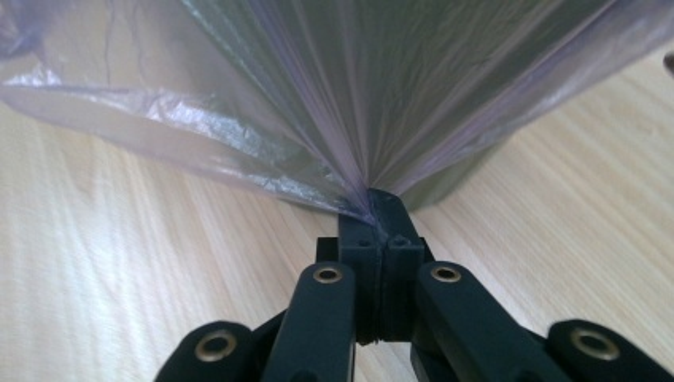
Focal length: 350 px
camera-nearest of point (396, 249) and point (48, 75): point (396, 249)
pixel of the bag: (350, 191)
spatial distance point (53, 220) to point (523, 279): 20 centimetres
